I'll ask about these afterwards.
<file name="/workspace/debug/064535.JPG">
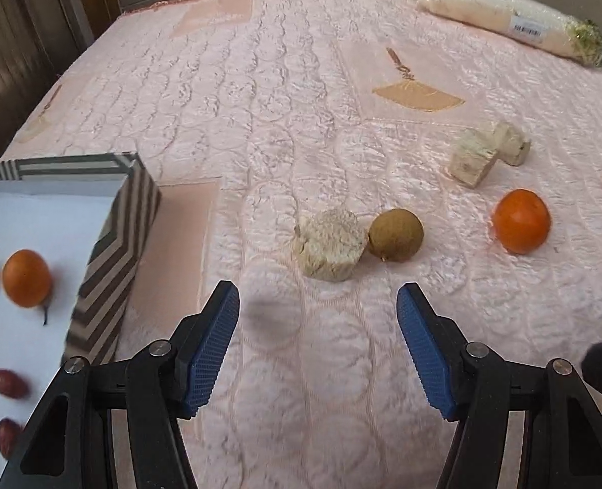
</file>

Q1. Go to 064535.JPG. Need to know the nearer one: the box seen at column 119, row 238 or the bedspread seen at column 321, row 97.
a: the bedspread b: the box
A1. b: the box

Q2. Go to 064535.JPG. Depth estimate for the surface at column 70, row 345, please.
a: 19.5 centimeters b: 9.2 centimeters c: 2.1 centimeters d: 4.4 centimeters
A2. b: 9.2 centimeters

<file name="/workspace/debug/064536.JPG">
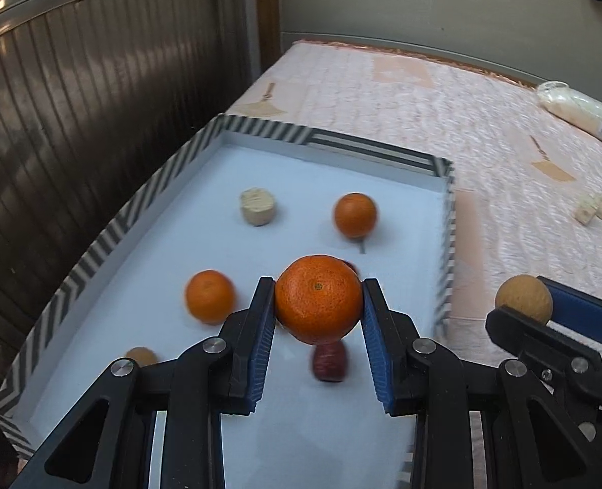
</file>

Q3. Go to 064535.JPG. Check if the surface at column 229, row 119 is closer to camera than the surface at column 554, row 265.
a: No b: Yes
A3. a: No

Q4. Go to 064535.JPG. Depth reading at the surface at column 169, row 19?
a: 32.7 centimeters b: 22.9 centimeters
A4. a: 32.7 centimeters

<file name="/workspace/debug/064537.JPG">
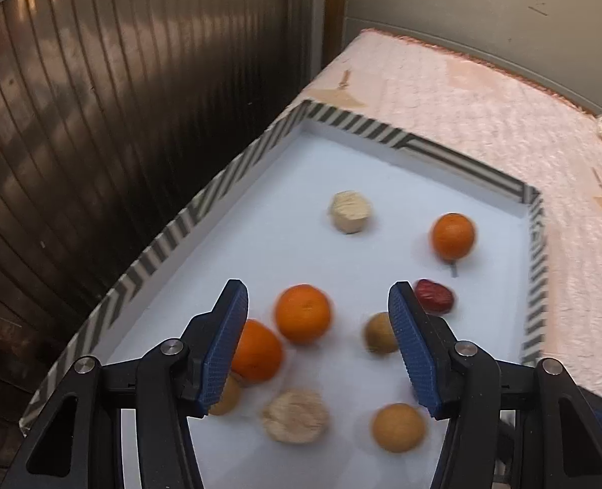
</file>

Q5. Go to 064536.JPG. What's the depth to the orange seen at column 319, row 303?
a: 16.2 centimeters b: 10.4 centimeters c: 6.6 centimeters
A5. b: 10.4 centimeters

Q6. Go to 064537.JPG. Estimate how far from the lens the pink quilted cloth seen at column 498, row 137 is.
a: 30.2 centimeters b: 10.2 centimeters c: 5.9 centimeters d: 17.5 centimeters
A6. a: 30.2 centimeters

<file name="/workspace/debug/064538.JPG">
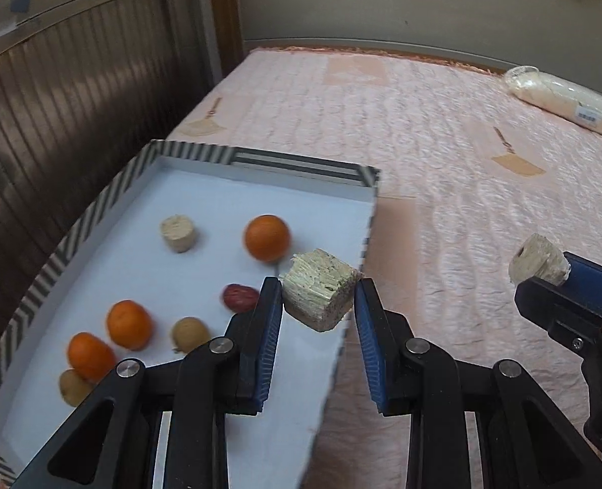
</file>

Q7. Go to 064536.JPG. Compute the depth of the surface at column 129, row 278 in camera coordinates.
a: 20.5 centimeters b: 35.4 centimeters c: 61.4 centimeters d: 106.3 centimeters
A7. a: 20.5 centimeters

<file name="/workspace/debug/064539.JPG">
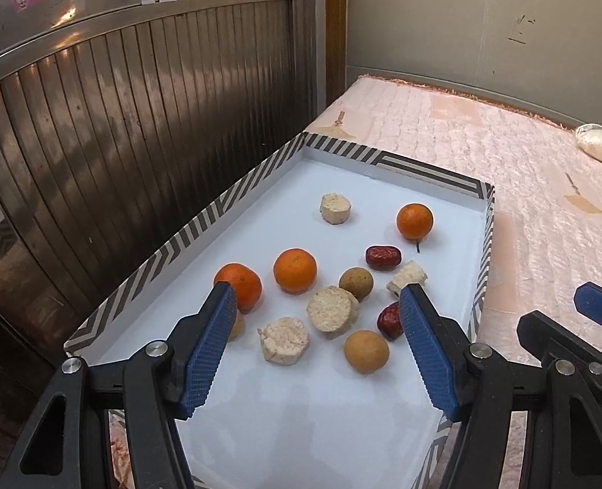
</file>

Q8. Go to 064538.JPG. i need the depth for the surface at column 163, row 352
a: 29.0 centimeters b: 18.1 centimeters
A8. b: 18.1 centimeters

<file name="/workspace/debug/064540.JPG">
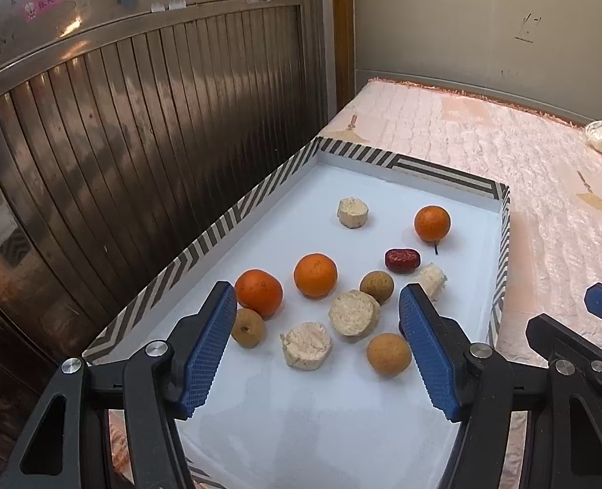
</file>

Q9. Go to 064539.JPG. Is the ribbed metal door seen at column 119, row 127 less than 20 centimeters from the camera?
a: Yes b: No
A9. b: No

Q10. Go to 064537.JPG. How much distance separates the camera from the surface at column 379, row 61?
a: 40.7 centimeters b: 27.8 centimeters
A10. a: 40.7 centimeters

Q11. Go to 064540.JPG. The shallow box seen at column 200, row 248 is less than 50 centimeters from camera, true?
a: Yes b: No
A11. a: Yes

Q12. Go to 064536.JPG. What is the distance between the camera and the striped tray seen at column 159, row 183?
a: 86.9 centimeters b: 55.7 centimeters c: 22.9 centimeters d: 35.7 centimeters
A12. c: 22.9 centimeters

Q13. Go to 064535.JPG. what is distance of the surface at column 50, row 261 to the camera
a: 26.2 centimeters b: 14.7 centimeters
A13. b: 14.7 centimeters

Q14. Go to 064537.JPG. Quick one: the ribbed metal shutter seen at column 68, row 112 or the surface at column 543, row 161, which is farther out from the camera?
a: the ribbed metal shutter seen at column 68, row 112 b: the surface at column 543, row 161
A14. b: the surface at column 543, row 161

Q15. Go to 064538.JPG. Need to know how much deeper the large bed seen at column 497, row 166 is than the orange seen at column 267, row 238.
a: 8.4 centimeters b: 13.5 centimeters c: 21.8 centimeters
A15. a: 8.4 centimeters

